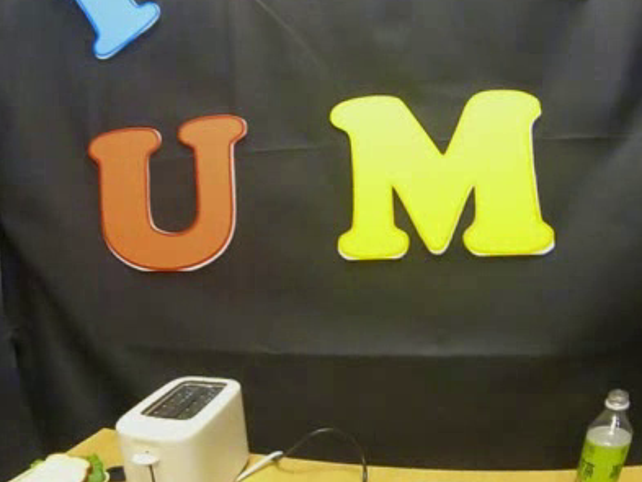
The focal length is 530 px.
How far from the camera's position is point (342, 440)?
79.0 cm

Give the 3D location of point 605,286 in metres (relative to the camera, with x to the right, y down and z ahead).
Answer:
(0.434, 0.068, 0.707)

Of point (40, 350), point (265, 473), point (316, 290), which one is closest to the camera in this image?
point (265, 473)

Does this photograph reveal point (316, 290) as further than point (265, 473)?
Yes

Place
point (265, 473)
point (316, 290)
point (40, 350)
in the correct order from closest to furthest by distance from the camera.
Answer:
point (265, 473) → point (316, 290) → point (40, 350)

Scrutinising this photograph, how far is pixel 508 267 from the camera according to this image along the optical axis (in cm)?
74.0

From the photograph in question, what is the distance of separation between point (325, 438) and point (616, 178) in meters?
0.654

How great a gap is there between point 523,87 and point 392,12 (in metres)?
0.240

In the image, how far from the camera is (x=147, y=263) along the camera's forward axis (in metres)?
0.851

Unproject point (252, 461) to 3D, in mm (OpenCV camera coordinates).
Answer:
(-98, 382, 727)

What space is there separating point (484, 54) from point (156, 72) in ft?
1.793

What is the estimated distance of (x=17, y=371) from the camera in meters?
0.872

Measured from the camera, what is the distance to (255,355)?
0.823 meters

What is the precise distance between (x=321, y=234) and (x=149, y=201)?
0.301 meters

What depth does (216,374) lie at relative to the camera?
2.741 feet

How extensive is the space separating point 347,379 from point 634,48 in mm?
771

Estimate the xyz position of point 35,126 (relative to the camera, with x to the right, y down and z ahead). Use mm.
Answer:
(-542, -265, 881)

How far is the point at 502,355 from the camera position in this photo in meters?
0.744

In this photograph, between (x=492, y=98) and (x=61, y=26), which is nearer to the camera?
(x=492, y=98)

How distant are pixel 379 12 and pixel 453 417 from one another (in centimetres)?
73.0

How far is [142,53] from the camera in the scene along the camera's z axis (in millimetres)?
846

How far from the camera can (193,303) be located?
2.759 feet

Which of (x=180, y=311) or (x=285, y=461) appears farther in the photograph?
(x=180, y=311)
